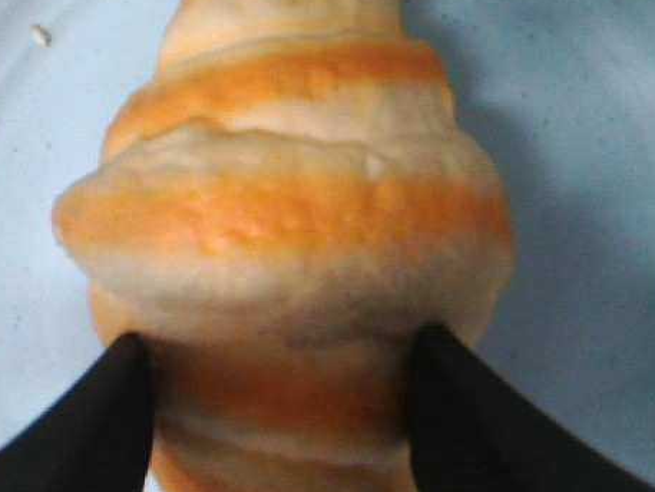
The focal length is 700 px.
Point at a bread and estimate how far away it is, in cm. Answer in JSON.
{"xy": [287, 224], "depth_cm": 10.4}
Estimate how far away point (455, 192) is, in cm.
11.4
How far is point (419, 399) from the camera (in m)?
0.11
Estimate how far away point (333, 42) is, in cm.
11.7
